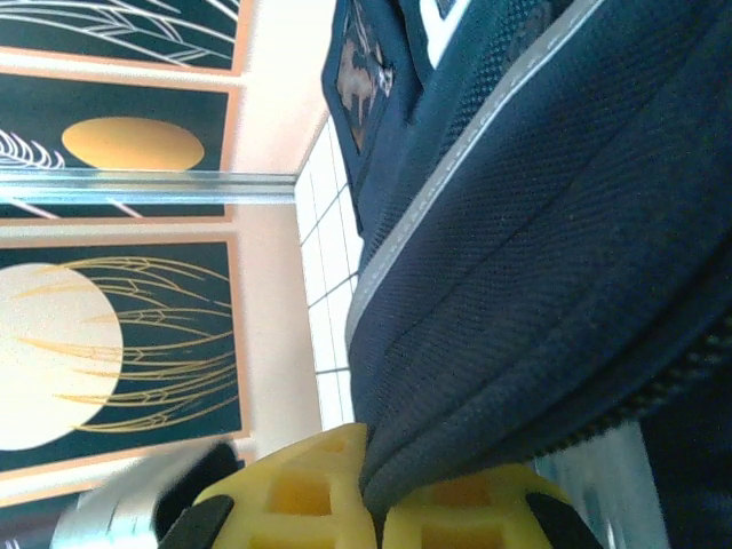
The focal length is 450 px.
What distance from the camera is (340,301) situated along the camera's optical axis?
555 millimetres

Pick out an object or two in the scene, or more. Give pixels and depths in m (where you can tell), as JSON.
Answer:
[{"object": "navy backpack", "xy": [550, 252]}, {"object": "white tiled table", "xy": [326, 275], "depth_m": 0.599}, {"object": "painted wall panels", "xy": [126, 144], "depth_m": 0.622}]

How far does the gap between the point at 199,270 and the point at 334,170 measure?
0.318 meters

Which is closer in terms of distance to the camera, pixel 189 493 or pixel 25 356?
pixel 189 493

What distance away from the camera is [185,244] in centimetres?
72.9

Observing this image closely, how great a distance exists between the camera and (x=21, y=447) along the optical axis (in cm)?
59.8

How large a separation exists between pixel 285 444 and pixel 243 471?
0.676m

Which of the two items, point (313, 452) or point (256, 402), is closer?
point (313, 452)

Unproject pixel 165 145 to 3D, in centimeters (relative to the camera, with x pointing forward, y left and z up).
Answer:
(63.9, 28.5, 19.0)

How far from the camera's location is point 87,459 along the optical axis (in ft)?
2.034

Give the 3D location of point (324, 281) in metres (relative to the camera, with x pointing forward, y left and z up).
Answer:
(0.613, 0.056, -0.003)

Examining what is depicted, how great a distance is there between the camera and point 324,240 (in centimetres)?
60.1

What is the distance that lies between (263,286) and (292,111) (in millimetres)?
290

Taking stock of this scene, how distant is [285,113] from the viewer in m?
0.596

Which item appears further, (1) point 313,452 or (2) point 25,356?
(2) point 25,356

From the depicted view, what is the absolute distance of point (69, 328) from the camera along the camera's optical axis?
650 mm

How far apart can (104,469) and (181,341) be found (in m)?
0.200

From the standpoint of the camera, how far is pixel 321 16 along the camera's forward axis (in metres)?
0.439
